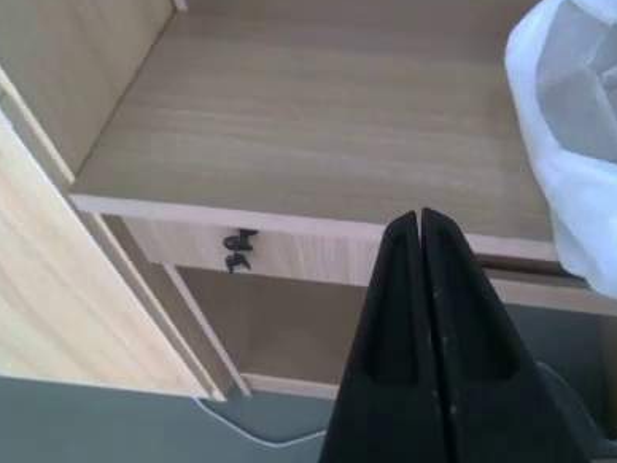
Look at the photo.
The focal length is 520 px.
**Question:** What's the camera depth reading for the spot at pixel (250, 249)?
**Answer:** Looks like 58.4 centimetres.

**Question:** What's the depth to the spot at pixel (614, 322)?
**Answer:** 107.0 centimetres.

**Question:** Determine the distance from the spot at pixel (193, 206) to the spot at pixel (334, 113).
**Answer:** They're about 19.2 centimetres apart.

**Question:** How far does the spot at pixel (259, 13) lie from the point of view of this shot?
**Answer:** Estimated at 74.3 centimetres.

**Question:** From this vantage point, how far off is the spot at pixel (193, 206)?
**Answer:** The camera is 54.7 centimetres from the spot at pixel (193, 206).

